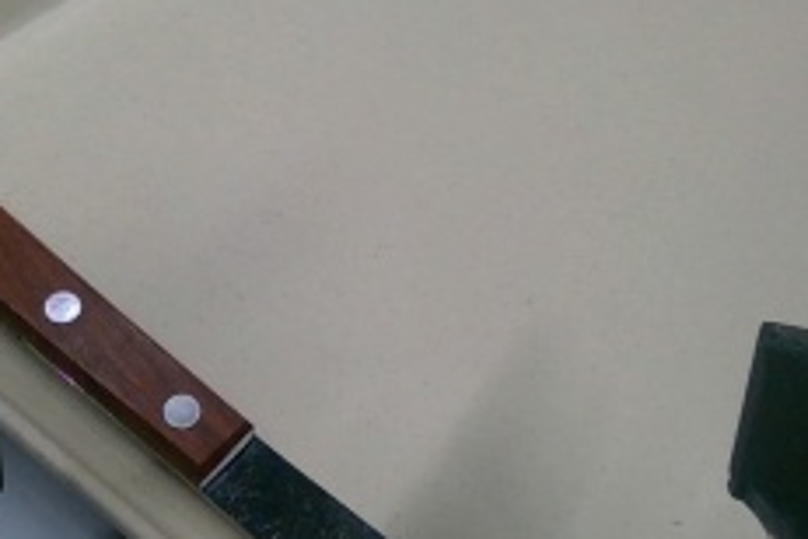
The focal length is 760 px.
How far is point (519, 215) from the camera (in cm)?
16.9
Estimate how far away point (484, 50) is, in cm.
19.8
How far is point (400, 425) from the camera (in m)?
0.138
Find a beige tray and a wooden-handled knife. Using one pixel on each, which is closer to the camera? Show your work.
Beige tray: pixel (536, 141), depth ≈ 18.2 cm
Wooden-handled knife: pixel (82, 337), depth ≈ 12.6 cm
Comparison: 12.6 < 18.2
Closer to the camera: wooden-handled knife
